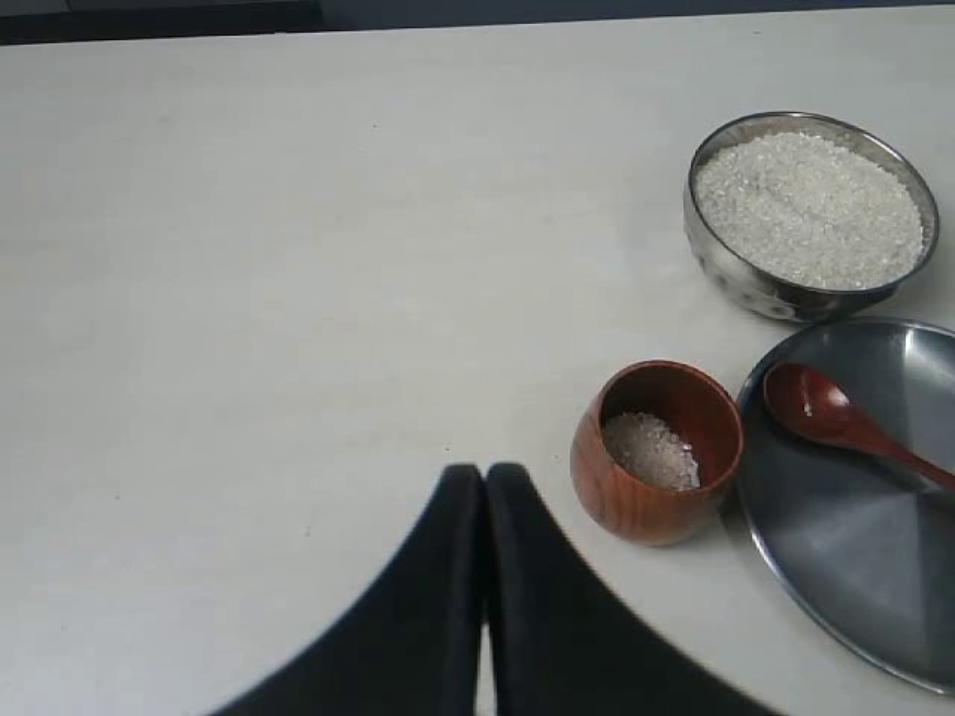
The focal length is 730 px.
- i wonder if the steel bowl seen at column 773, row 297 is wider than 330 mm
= No.
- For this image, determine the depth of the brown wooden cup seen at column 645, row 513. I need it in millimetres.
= 326
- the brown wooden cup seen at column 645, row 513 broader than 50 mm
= Yes.
